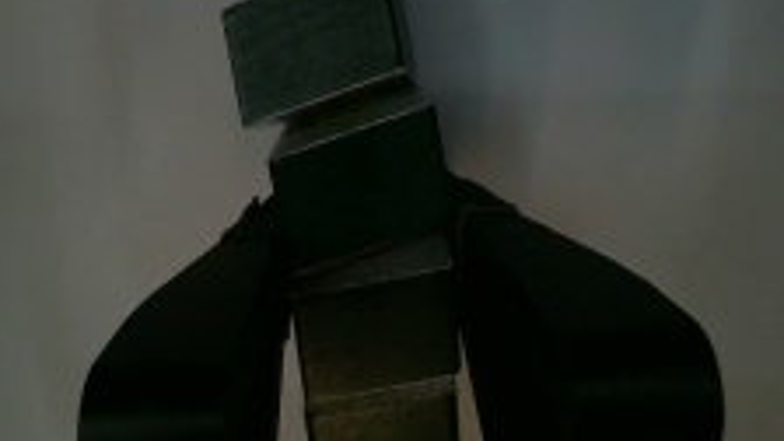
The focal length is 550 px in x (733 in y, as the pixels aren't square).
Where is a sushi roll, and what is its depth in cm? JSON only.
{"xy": [327, 47], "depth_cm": 11.1}
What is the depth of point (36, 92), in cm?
18.3
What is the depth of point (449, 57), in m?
0.150
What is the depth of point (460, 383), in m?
0.163
